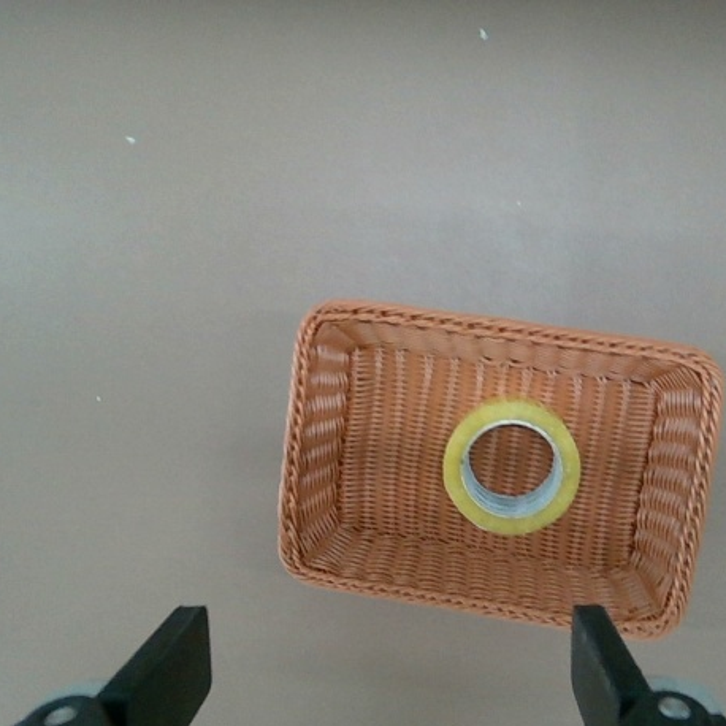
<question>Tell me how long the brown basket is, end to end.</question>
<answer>About 13.4 inches</answer>
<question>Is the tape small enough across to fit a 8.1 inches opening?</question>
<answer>Yes</answer>
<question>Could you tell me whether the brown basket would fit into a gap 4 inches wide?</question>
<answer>No</answer>
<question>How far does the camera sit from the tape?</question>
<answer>About 20.1 inches</answer>
